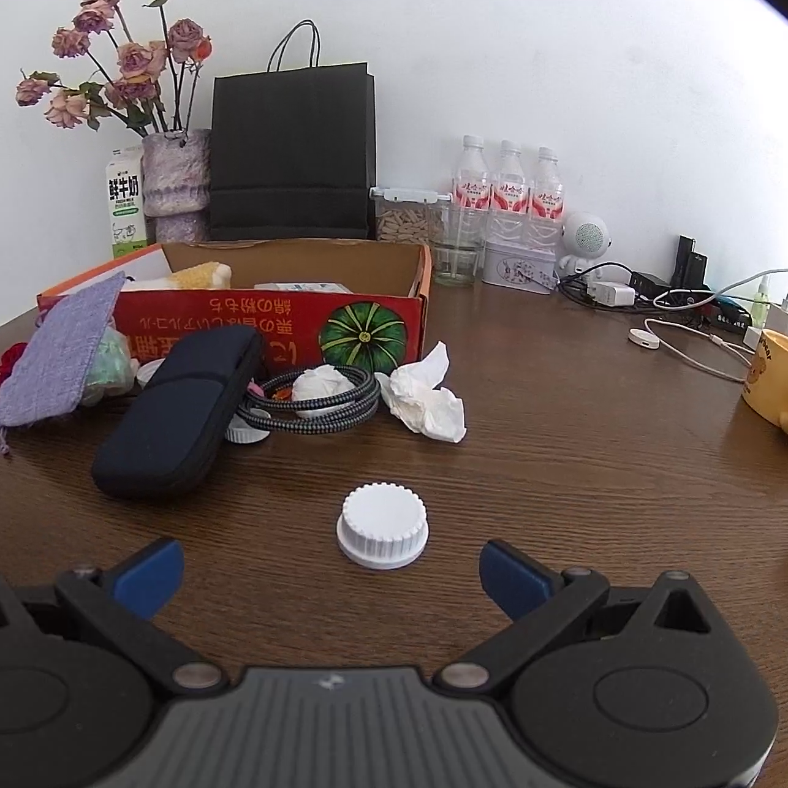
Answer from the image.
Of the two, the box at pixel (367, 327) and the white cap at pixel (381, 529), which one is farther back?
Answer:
The box.
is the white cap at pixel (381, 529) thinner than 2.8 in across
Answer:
yes
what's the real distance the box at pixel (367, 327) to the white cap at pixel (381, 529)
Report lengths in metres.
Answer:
Roughly 0.154 m in a straight line.
